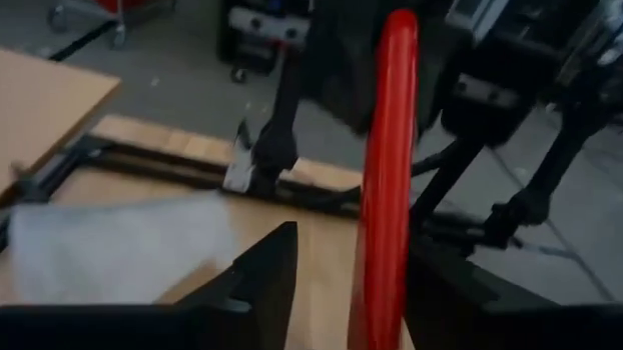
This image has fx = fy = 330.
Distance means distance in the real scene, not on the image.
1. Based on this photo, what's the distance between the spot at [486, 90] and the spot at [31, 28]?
3.36 meters
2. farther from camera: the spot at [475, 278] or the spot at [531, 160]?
The spot at [531, 160]
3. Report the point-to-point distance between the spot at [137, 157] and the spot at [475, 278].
0.75 meters
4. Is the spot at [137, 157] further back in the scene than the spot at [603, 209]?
No
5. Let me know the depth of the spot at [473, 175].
2.65 meters
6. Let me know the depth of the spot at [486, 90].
0.19 meters
